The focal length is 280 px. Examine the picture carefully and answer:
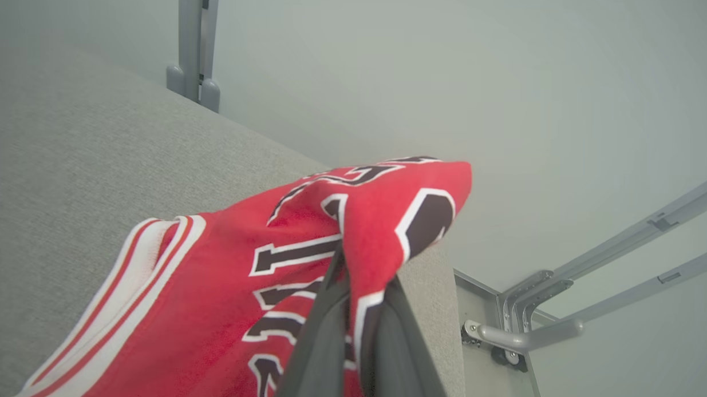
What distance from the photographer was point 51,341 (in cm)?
15.8

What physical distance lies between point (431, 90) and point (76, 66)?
0.525 metres

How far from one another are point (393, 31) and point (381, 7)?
41mm

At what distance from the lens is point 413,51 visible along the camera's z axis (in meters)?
0.523

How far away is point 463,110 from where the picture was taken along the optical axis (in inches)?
22.07

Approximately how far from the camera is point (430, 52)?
0.517 metres

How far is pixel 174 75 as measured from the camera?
630mm

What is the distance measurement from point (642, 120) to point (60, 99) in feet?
2.705

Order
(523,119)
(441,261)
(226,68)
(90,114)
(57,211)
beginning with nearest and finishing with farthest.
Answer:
(57,211)
(90,114)
(441,261)
(523,119)
(226,68)

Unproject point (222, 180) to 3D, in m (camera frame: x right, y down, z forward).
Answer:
(-0.137, -0.018, 0.298)

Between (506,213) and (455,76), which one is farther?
(506,213)

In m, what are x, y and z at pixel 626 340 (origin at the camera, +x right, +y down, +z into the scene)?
(0.502, 0.259, 0.472)

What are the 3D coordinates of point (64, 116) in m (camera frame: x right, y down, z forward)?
(-0.276, -0.079, 0.268)

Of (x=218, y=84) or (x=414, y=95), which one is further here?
(x=218, y=84)

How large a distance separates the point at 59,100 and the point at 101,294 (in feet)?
0.745

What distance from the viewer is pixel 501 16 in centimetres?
46.4

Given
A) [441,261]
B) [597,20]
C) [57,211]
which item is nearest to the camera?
[57,211]

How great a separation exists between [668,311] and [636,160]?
276 millimetres

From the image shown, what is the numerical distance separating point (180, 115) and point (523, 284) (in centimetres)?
88.2

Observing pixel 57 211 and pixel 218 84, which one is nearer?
pixel 57 211

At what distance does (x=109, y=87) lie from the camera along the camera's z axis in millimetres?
329

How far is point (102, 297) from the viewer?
0.181 meters

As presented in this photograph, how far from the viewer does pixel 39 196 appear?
0.208m
